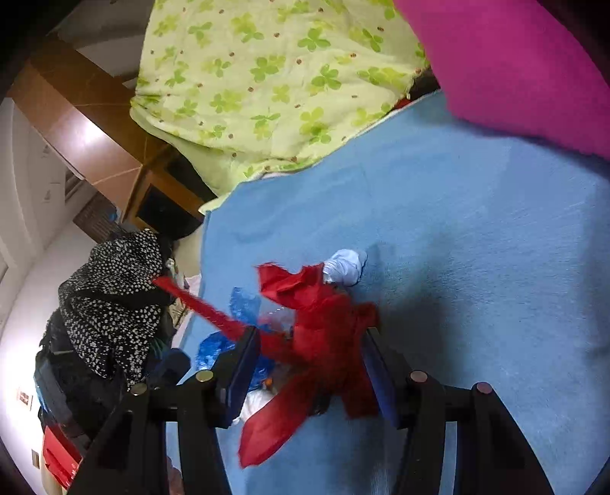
Find the black-and-white speckled garment and give the pixel.
(111, 297)
How far does the red scrap @ (320, 328) lie from the point of view of this shot? Tell me briefly.
Roughly 140 mm.
In this picture, how far from the camera is the white wad @ (343, 267)? Tell me briefly.
It's about 218 mm away.
Depth reading at point (463, 185)? Tell me briefly.
Estimated at 192 mm.
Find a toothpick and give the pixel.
I don't see a toothpick.
